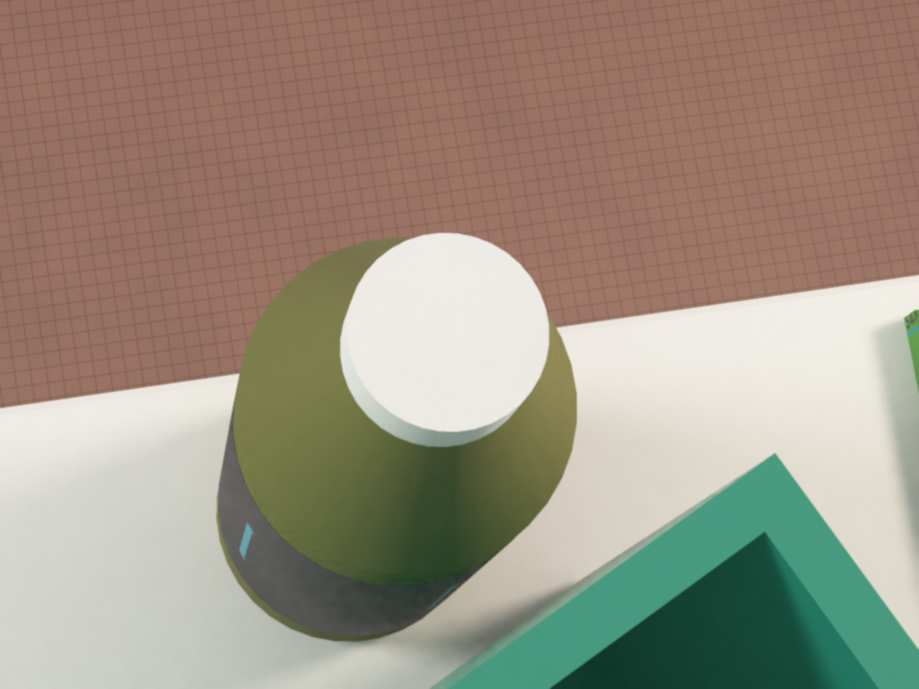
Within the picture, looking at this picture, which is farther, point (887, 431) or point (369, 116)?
point (369, 116)

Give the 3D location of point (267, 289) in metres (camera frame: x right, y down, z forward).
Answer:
(-0.103, -0.030, 1.265)

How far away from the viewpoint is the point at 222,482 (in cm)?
47.4

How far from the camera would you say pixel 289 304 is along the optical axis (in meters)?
0.392

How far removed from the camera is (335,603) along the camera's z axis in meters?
0.447

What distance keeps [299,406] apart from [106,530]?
0.150 meters

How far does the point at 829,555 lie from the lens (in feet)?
1.175

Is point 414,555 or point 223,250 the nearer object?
point 414,555

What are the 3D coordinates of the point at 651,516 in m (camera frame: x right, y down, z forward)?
(0.043, 0.039, 0.530)

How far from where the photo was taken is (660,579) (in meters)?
0.354

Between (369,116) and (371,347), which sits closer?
(371,347)

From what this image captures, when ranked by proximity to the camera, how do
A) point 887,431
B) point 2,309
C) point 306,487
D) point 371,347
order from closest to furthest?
point 371,347, point 306,487, point 887,431, point 2,309

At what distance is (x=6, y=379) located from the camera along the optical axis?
4.058 feet

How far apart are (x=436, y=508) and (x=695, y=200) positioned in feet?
3.104

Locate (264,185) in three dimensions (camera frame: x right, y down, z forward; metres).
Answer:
(-0.106, -0.087, 1.278)

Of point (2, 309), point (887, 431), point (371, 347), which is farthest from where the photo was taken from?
point (2, 309)

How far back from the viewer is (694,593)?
413mm

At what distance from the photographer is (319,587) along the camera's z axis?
433mm

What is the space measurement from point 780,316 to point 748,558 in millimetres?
178

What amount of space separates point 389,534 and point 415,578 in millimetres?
19

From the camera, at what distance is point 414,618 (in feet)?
1.606

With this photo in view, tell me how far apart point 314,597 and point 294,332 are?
8.5 centimetres

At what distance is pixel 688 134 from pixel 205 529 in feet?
2.739
